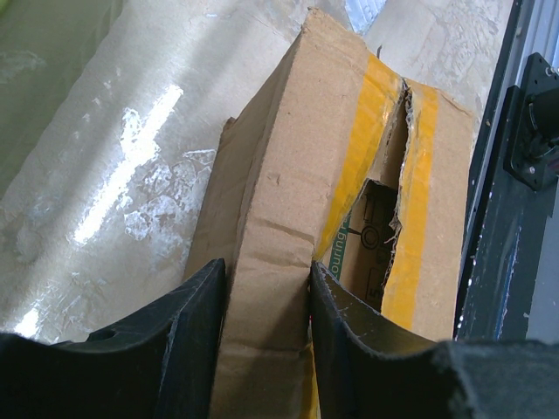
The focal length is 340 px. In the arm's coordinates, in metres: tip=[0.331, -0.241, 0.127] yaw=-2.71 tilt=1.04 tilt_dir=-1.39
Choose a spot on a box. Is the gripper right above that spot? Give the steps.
Box: pixel (334, 121)
Spot straight below the gripper: (266, 268)
Gap right in the picture ≈ 0.022 m
Gap up in the picture ≈ 0.062 m
Picture right, in the arm's axes = (cos(yaw), sin(yaw)) = (cos(-2.71), sin(-2.71)) = (-0.908, -0.418)
Picture up, in the arm's axes = (-sin(yaw), cos(yaw)) = (0.418, -0.908)
Move = gap right × picture right + gap up × picture up = 0.022 × (-0.908, -0.418) + 0.062 × (0.418, -0.908) = (0.006, -0.065) m
Goal = tip + move = (0.331, -0.241) + (0.006, -0.065) = (0.337, -0.306) m
Distance to move = √(0.006² + (-0.065)²) = 0.065 m
Lined up (within 0.02 m)? 0.065 ≥ 0.02, so no
